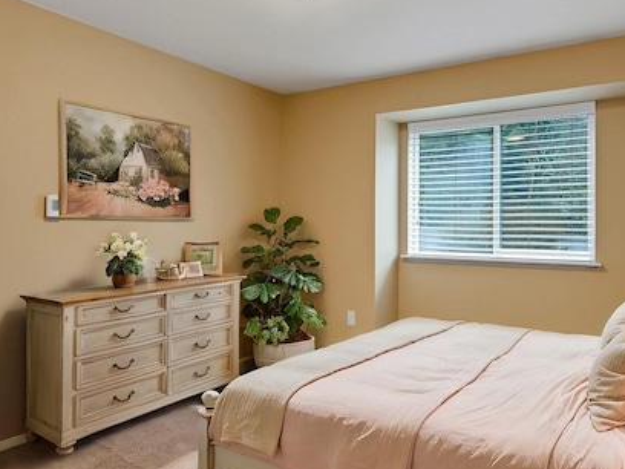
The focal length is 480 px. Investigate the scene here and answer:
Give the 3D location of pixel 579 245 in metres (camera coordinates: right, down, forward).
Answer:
(2.05, 0.09, 3.46)

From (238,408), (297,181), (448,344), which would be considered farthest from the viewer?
(297,181)

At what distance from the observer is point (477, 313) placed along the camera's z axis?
12.6ft

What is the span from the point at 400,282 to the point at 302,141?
1.61 m

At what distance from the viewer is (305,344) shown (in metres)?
4.15

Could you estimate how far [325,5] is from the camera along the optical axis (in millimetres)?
2736

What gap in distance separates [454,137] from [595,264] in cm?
157

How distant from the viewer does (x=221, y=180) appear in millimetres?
4075

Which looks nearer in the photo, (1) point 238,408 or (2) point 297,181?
(1) point 238,408

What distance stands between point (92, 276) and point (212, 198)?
1.11 m

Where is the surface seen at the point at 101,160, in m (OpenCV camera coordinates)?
(-1.34, -0.48, 3.27)

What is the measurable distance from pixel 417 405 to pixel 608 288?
7.68 feet

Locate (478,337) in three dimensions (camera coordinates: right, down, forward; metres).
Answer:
(0.99, 0.62, 2.75)

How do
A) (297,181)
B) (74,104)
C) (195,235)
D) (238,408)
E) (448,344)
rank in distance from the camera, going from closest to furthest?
(238,408) → (448,344) → (74,104) → (195,235) → (297,181)

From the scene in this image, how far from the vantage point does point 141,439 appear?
9.47 ft

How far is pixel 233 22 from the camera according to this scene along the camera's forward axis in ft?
9.97

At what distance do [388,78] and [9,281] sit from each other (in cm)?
301

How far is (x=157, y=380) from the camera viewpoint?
10.2 feet

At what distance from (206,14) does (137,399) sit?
2337mm

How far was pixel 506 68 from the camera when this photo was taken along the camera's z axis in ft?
11.0

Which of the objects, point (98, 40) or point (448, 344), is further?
point (98, 40)

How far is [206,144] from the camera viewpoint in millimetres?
3941

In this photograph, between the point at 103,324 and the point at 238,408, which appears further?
the point at 103,324
